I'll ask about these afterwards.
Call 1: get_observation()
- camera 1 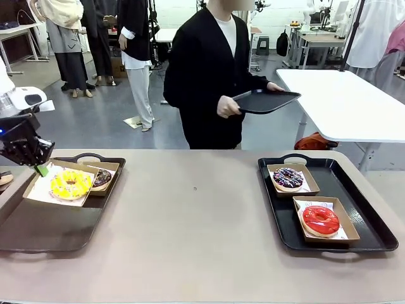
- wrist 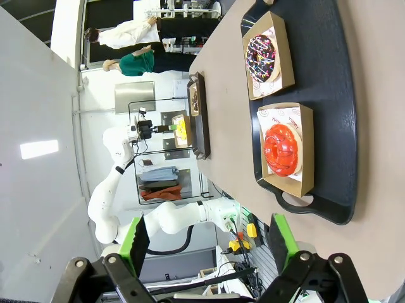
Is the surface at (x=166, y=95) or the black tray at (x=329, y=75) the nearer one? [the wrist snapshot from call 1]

The black tray at (x=329, y=75) is nearer.

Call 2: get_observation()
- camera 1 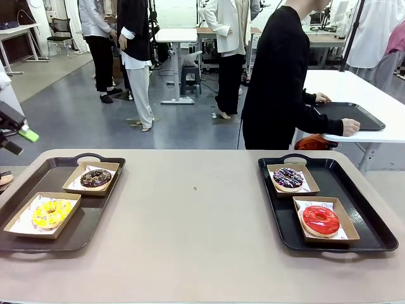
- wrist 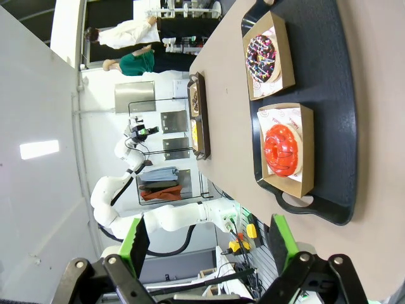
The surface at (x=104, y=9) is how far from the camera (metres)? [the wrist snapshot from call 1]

Maybe 3.58 metres.

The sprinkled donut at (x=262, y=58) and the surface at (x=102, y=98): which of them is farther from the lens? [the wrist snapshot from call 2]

It's the surface at (x=102, y=98).

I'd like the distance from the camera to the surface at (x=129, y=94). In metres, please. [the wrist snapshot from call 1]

Approximately 4.28 metres.

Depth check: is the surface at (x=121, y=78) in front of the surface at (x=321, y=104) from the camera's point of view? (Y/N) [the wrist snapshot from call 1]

N

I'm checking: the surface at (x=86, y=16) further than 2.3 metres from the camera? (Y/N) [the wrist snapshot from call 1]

Y

